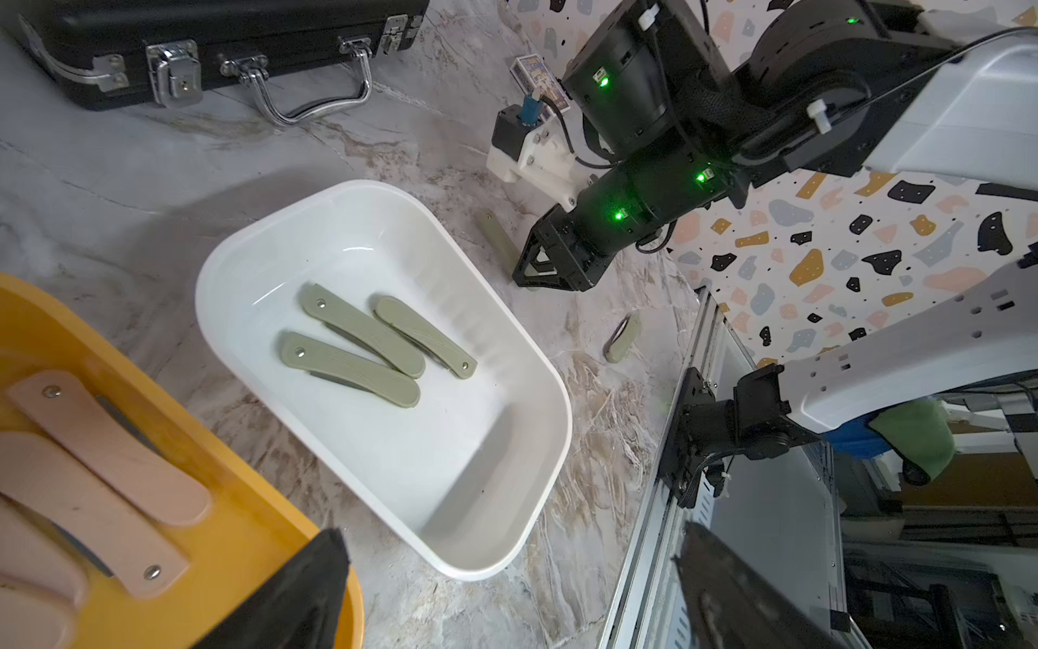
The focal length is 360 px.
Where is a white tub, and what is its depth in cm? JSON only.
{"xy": [452, 465], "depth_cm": 29.1}
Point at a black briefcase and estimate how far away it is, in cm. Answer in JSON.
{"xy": [124, 52], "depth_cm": 20.2}
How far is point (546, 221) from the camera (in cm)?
28.8
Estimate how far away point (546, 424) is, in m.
0.311
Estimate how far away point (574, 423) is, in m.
0.392
